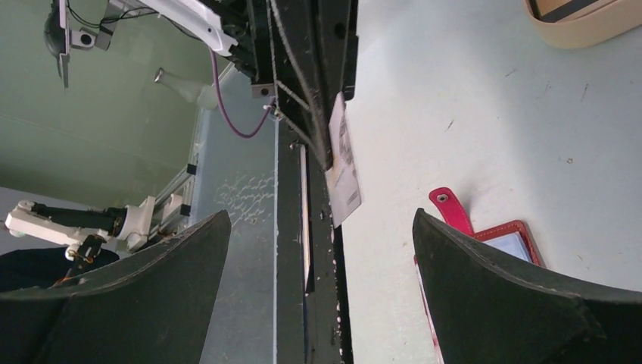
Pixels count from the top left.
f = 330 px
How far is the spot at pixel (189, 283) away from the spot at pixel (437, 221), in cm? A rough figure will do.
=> 9
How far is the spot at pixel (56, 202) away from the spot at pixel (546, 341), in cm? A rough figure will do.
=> 226
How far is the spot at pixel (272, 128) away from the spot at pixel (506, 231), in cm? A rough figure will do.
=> 47
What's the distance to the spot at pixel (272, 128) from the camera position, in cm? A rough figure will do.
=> 64
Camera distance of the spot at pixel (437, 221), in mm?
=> 127
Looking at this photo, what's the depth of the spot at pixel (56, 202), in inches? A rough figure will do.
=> 69
